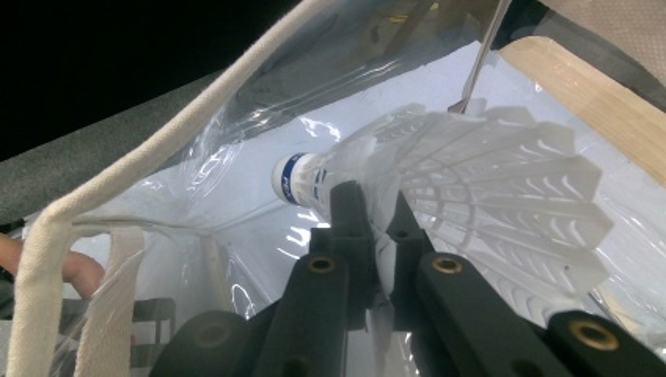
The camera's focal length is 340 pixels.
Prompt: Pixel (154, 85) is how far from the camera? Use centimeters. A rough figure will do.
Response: 121 centimeters

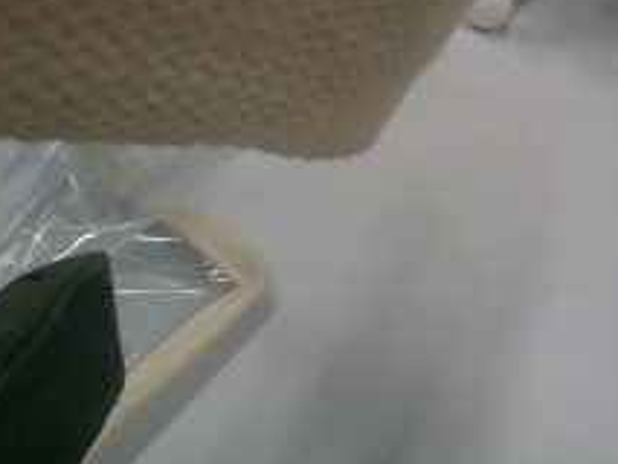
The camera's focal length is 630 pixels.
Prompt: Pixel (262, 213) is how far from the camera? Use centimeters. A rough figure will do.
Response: 20 centimeters

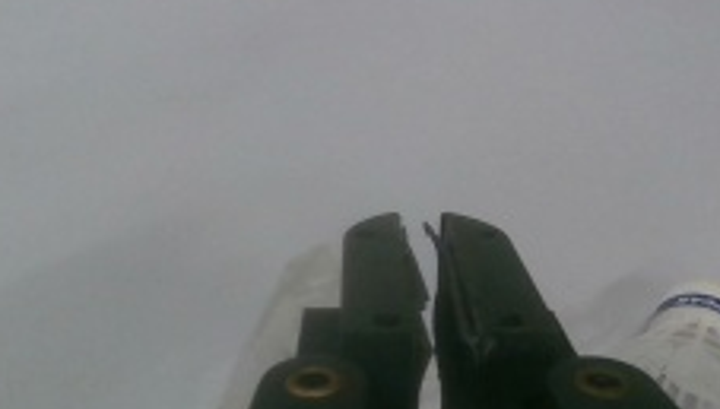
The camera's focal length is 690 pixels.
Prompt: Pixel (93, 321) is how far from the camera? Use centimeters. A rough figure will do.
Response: 17 centimeters

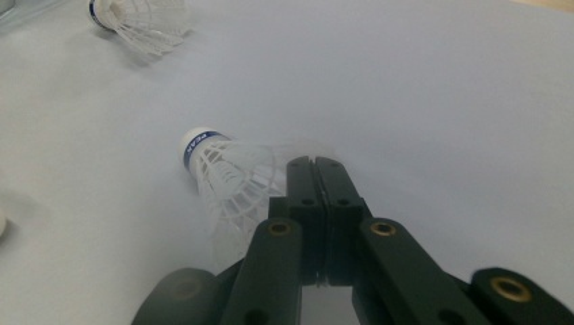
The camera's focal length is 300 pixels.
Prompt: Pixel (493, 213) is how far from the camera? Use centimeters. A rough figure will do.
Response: 14 centimeters

